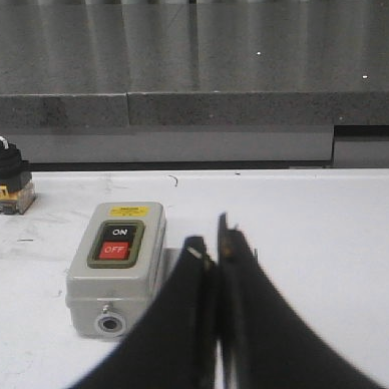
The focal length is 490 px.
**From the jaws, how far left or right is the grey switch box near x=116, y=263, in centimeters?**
left by 6.4 centimeters

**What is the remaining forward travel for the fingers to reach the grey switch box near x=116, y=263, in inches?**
7.0 inches

